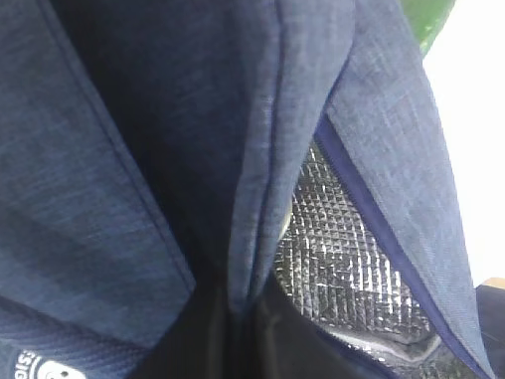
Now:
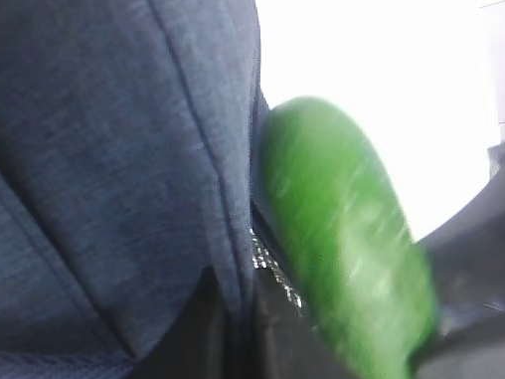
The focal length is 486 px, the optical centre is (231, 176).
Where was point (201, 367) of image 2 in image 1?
on the gripper
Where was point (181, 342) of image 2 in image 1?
on the gripper
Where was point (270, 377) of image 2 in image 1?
on the gripper
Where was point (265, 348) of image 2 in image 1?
on the gripper
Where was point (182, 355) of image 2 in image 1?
on the gripper
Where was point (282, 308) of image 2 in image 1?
on the gripper
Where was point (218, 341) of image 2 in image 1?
on the gripper
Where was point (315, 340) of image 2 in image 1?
on the gripper
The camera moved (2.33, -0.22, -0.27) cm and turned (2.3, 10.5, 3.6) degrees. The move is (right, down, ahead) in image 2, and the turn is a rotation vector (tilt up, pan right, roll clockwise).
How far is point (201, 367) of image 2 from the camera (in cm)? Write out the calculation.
Match in image 1: it moves with the camera, so can't triangulate
Depth by eye: about 7.6 cm
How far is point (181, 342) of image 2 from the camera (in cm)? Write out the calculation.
Match in image 1: it moves with the camera, so can't triangulate
Depth by eye: about 8.4 cm
